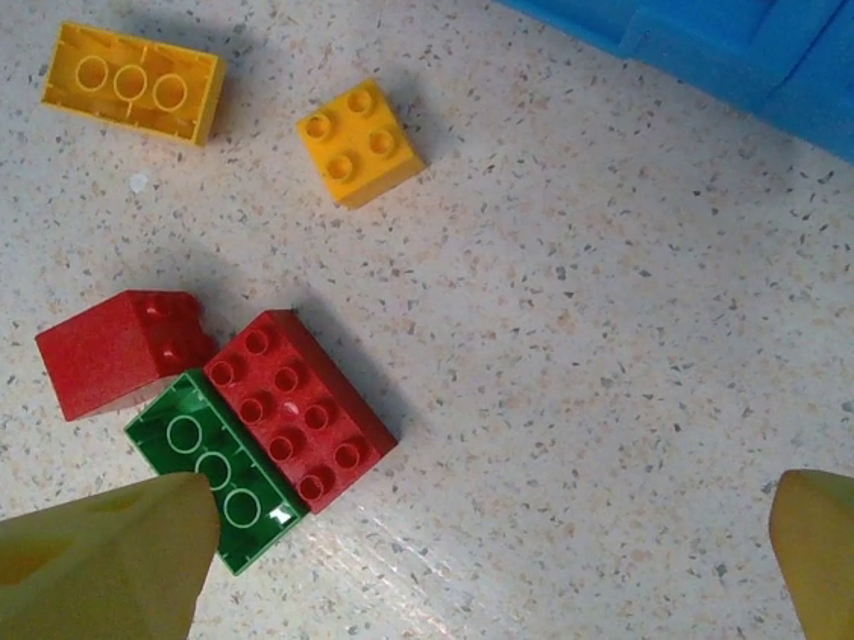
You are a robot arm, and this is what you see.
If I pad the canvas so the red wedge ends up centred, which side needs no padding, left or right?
right

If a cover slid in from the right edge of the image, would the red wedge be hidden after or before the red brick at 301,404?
after

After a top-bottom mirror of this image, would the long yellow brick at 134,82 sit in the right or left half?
left

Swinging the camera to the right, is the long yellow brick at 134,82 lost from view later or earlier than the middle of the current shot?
earlier

